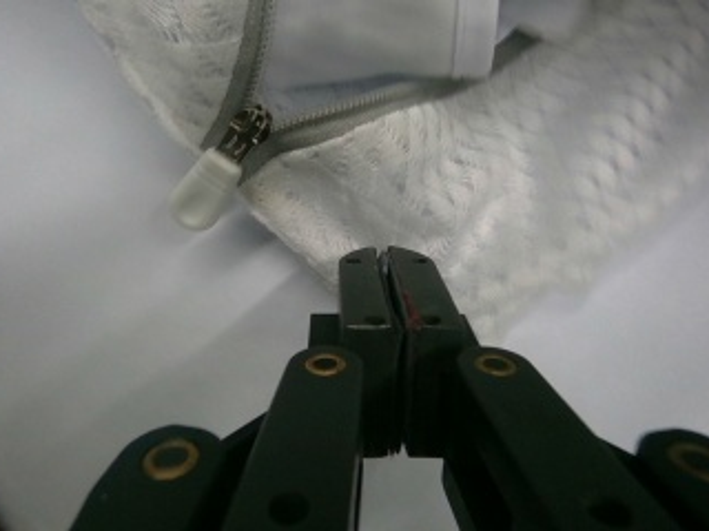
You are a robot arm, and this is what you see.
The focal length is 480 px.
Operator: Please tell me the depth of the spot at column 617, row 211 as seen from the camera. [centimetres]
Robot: 12
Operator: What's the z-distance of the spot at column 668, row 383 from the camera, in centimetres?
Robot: 12
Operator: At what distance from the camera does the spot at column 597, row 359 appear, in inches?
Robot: 5
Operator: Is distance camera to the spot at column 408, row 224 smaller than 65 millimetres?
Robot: no
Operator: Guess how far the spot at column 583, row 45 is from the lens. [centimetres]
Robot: 13
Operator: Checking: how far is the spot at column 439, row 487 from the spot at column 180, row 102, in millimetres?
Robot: 99
